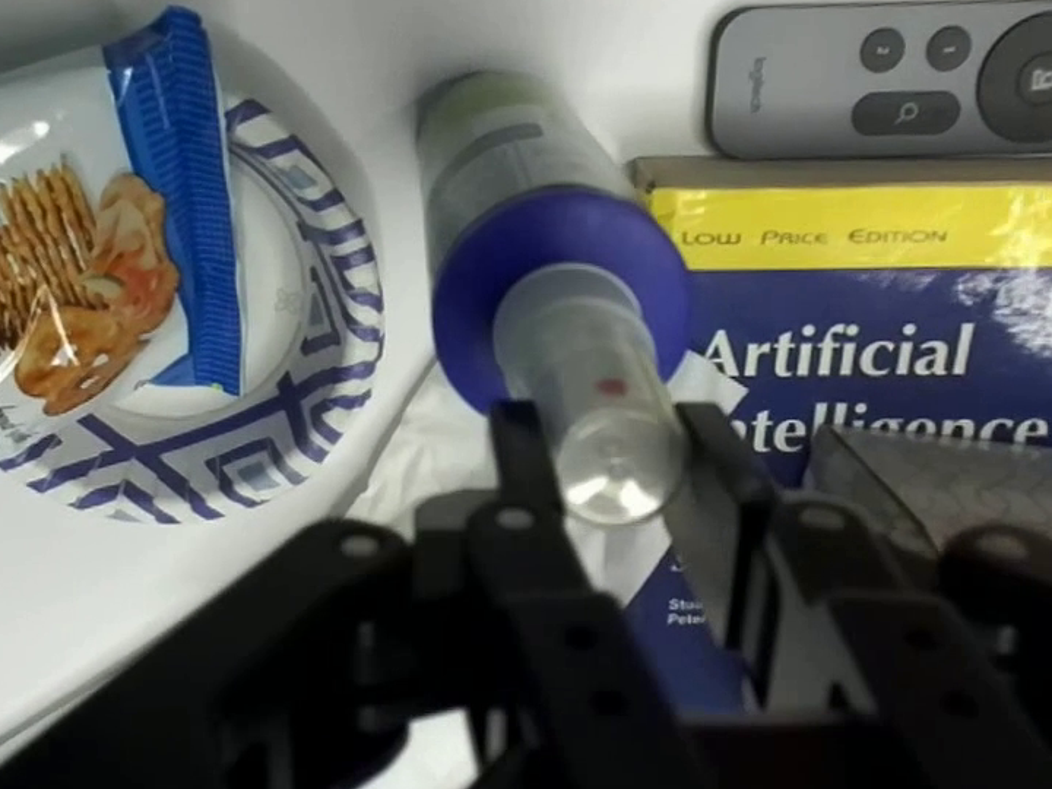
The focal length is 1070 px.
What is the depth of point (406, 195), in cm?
34.6
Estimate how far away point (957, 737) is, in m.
0.084
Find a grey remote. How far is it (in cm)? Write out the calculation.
Location: (935, 76)
Opposite edges: (947, 3), (950, 153)
Apparent size = sqrt((950 - 947)^2 + (153 - 3)^2) = 150 px
Real size: about 4.4 cm
Distance = focal length * real size / apparent size = 1070 * 4.4 / 150 = 31.4 cm
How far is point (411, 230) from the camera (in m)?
0.351
